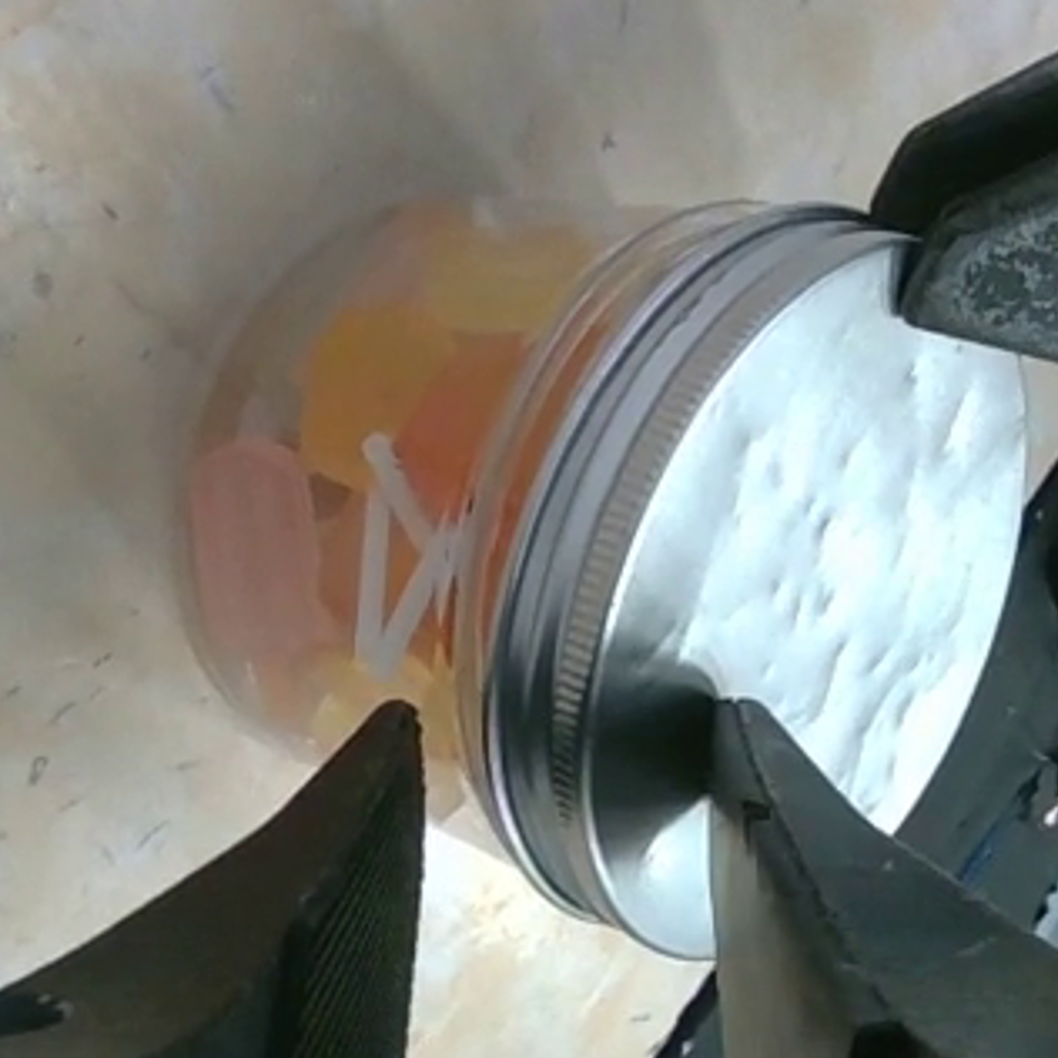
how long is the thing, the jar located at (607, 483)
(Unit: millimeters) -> Best guess, 98 millimeters.
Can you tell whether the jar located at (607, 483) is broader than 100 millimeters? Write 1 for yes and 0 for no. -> 0
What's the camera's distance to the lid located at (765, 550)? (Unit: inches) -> Roughly 5.7 inches.
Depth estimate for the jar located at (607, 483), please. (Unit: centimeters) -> The depth is 13.2 centimeters.
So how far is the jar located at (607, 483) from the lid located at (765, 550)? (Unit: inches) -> Roughly 0.8 inches in a straight line.
